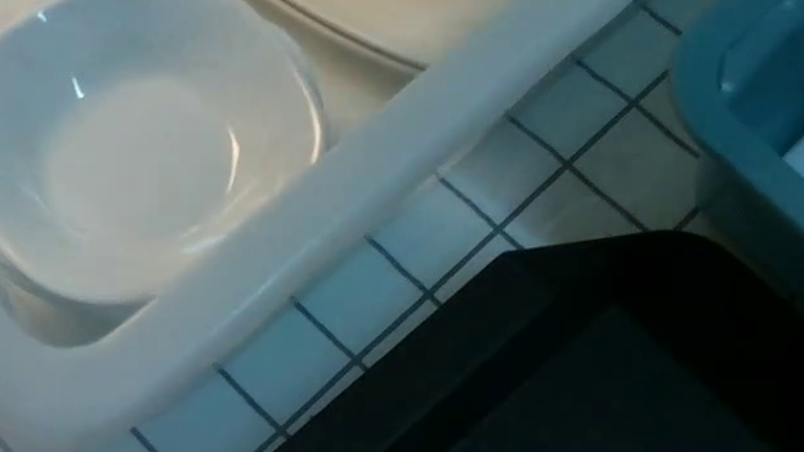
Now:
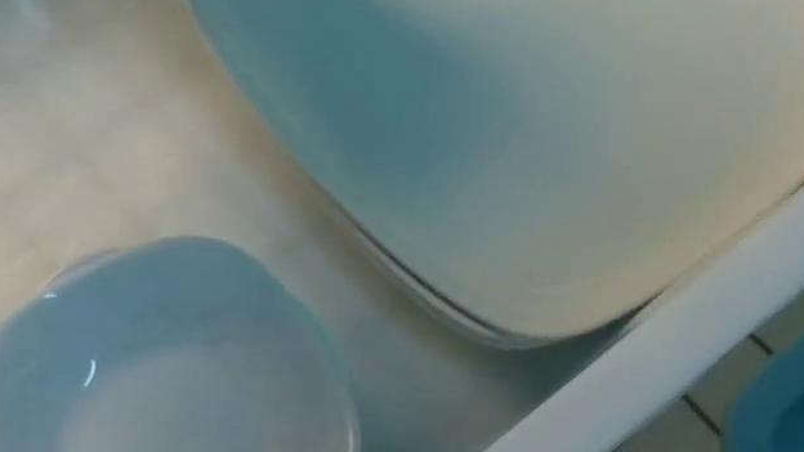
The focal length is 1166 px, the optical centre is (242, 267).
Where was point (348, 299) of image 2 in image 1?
[312, 44]
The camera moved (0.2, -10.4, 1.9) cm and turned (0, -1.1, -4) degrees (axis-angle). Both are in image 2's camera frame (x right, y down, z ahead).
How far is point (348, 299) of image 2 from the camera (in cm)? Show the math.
Match in image 1: (312, 44)
Lens distortion: small
With the camera's turn undone = (312, 44) rotated by (0, 1.1, 4) degrees = (350, 50)
Disparity in y = 50 - 299 = -249 px
Pixels from centre = 50 - 267 = -217 px
Depth = (focal length * move down - pixels from centre * move ahead) / disparity = (1166 * (-10.4) - (-217) * 1.9) / (-249) = (-12126.4 - (-412.3)) / (-249) = -11714.1 / (-249) = 47.0 cm
